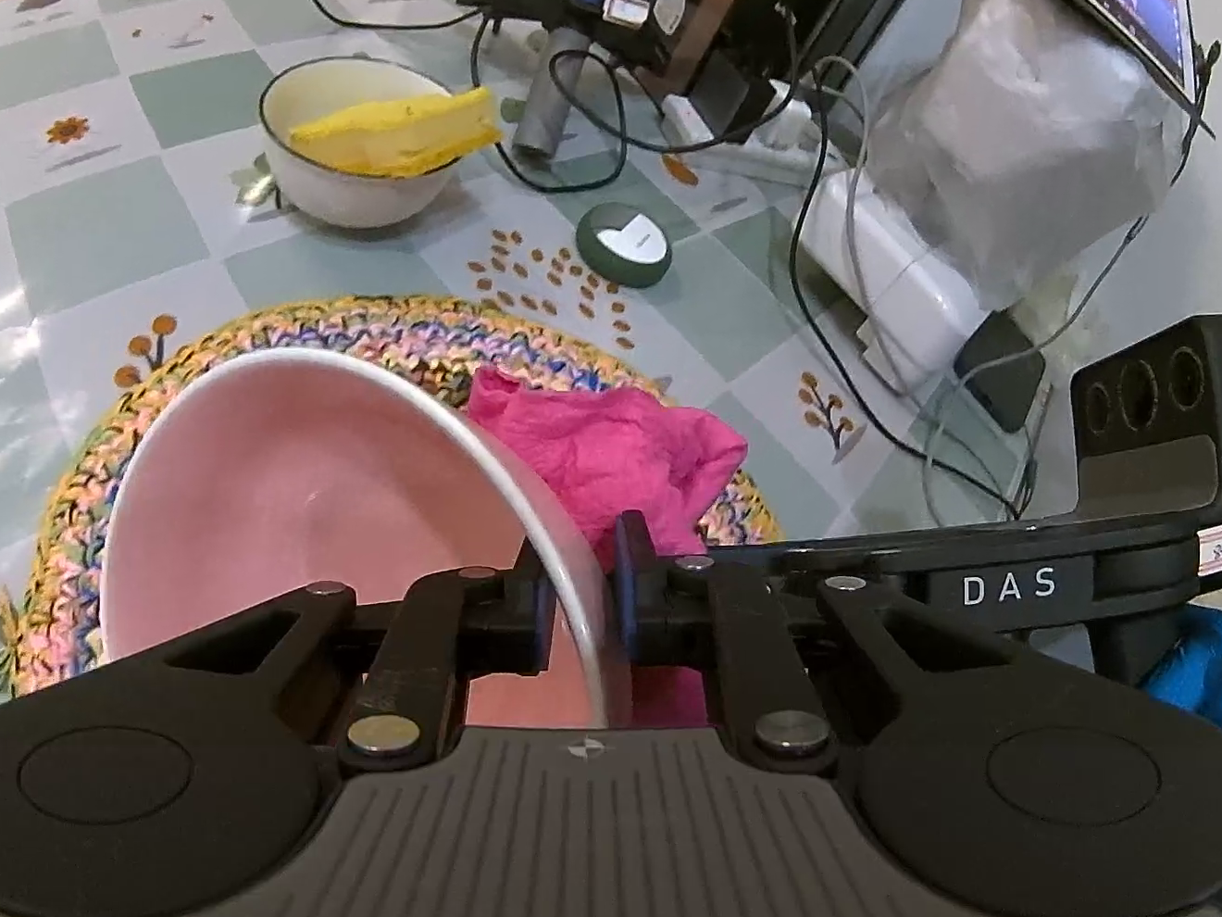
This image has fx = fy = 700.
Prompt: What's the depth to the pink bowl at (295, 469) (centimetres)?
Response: 16.0 centimetres

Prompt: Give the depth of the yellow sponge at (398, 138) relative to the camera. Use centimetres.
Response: 29.4 centimetres

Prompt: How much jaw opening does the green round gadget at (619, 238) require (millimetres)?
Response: 60 millimetres

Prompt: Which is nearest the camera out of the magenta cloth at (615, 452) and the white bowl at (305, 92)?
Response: the magenta cloth

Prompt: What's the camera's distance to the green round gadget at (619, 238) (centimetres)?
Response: 41.5 centimetres

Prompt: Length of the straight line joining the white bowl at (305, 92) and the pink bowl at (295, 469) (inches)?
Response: 10.6 inches

